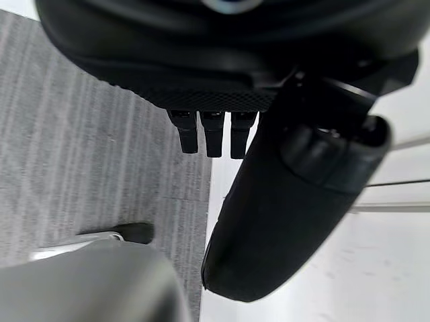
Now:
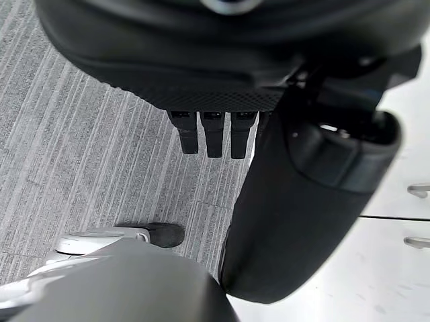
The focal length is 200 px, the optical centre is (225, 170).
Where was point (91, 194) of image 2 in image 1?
[42, 204]
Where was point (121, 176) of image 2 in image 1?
[75, 181]
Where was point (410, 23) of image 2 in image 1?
on the gripper
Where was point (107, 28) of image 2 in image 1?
on the gripper
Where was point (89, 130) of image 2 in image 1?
[31, 135]
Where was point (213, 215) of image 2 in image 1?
[182, 209]
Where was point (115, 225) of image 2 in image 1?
[77, 232]
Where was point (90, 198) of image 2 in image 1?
[42, 208]
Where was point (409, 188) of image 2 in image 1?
hidden
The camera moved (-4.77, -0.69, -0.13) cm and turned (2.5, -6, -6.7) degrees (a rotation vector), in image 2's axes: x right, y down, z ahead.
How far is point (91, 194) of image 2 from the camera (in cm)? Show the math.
Match in image 1: (42, 204)
Lens distortion: small
With the camera's turn undone = (42, 204) rotated by (-2.5, 6, 6.7) degrees = (73, 191)
Disparity in x = 73 - 91 = -18 px
Pixels from centre = 73 - 225 = -152 px
Depth = (focal length * move right - pixels from centre * move ahead) / disparity = (200 * (-4.77) - (-152) * (-0.13)) / (-18) = (-954 - 19.76) / (-18) = -973.76 / (-18) = 54.1 cm
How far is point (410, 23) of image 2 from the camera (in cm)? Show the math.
Match in image 1: it moves with the camera, so can't triangulate
Estimated depth ≈ 3.9 cm
